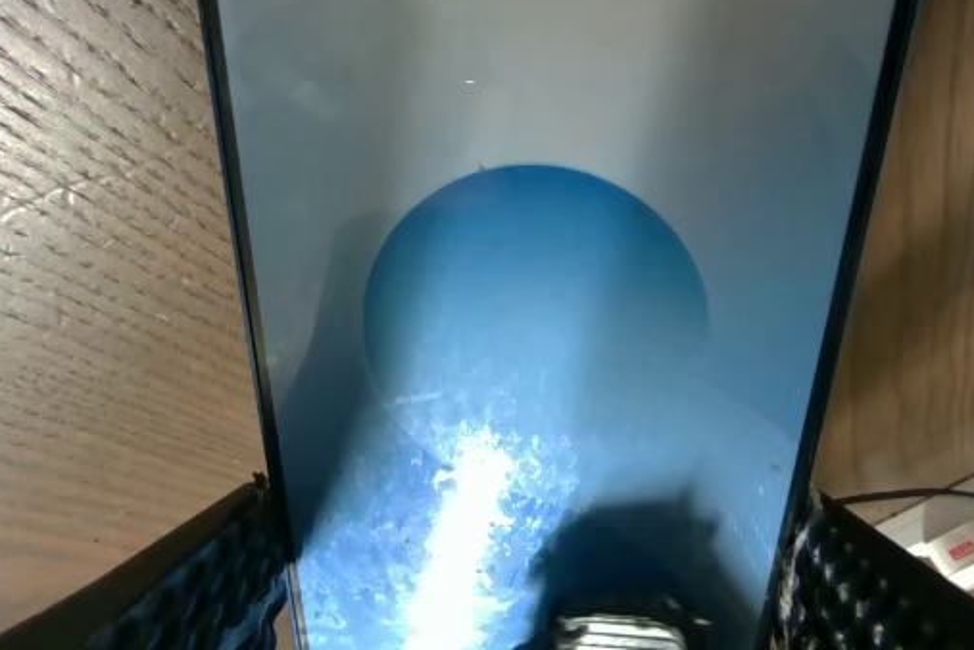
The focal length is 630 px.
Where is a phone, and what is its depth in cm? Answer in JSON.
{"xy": [554, 147], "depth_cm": 7.1}
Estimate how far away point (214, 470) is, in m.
0.16
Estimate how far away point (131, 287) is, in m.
0.12
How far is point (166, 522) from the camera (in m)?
0.18
